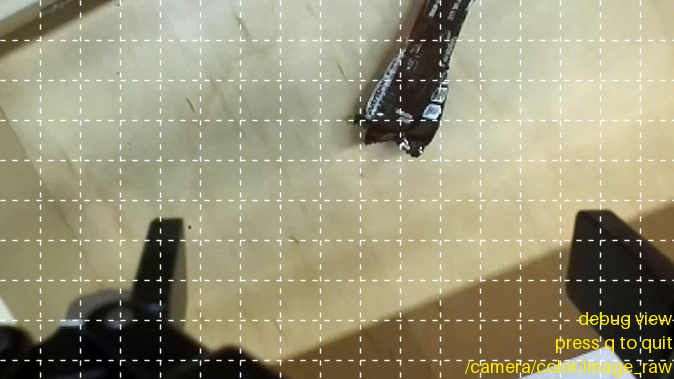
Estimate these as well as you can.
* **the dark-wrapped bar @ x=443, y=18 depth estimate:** 311 mm
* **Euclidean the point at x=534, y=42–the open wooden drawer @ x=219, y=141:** 157 mm
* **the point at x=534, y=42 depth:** 348 mm
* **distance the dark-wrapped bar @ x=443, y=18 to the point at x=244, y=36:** 92 mm
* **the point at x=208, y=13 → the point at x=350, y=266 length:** 148 mm
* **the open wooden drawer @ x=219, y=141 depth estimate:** 351 mm
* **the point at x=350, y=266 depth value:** 378 mm
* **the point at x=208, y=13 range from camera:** 330 mm
